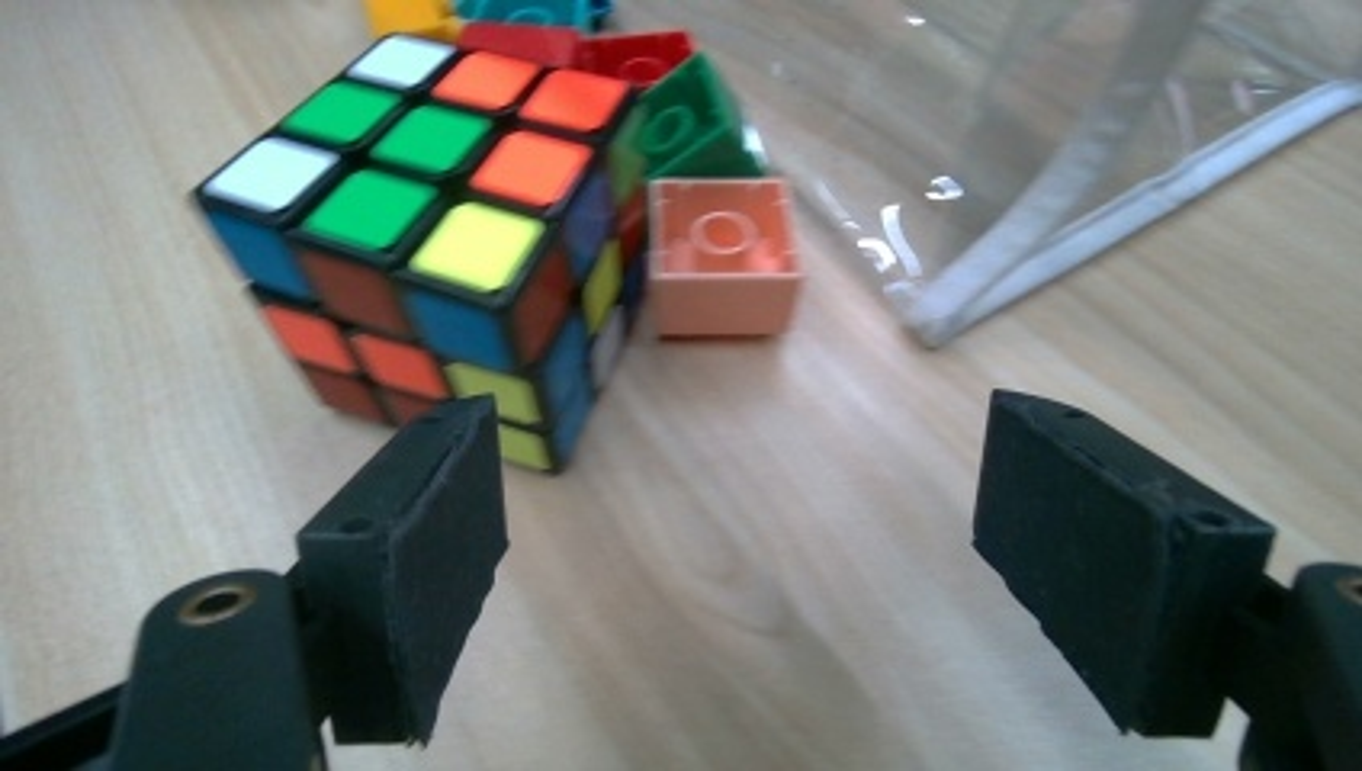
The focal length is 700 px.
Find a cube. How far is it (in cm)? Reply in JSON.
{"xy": [435, 242], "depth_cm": 10.6}
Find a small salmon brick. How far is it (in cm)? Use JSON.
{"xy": [724, 255], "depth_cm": 15.5}
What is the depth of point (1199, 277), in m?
0.184
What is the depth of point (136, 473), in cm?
14.5
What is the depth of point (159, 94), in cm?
21.7
